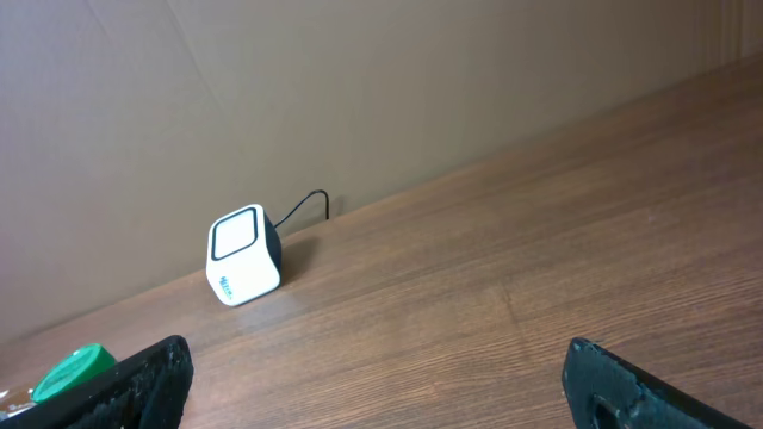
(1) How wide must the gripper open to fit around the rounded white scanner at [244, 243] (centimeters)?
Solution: 10.2
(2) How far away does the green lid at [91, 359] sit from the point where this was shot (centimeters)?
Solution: 37.5
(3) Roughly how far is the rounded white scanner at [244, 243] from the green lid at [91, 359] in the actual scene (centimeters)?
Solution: 20.5
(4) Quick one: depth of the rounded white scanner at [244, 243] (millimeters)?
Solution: 520
